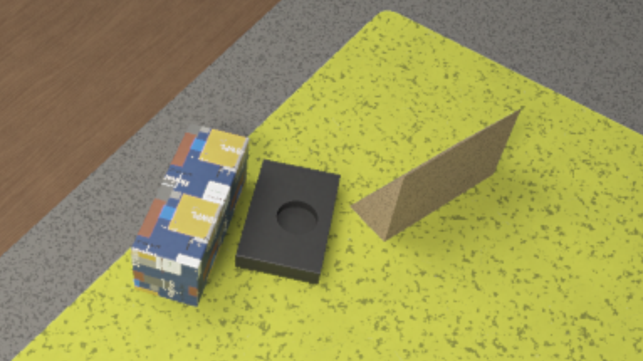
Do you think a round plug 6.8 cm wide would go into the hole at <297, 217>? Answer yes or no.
No
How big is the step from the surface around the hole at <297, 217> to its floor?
0.8 cm
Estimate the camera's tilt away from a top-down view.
40 deg
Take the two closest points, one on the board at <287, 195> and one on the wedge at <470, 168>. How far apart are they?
1.2 cm
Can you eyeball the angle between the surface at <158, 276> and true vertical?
0 deg
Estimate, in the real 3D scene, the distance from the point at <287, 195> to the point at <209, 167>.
7.4 cm
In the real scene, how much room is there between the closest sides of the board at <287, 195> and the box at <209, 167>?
1.0 cm
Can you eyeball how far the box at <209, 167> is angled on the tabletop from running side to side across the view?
77 deg
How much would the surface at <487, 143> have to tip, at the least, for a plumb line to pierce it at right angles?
90 deg
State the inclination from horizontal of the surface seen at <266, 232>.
0 deg
